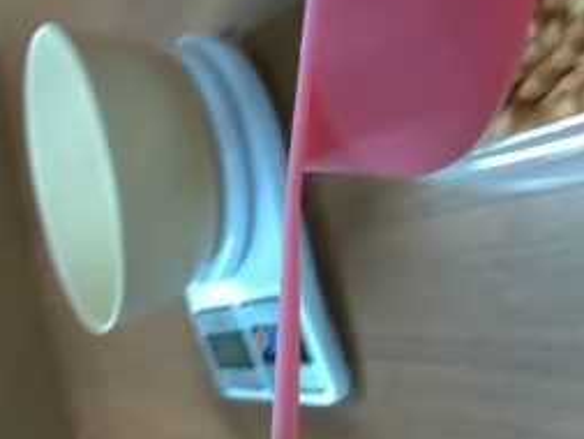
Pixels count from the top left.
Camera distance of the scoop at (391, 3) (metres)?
0.113 metres

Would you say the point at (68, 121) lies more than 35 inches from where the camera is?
nope

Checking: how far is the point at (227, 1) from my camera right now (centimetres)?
43.5 centimetres

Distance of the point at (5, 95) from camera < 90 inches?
yep

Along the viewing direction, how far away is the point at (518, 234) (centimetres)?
27.2 centimetres

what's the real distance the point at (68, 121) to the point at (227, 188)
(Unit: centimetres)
14.2 centimetres

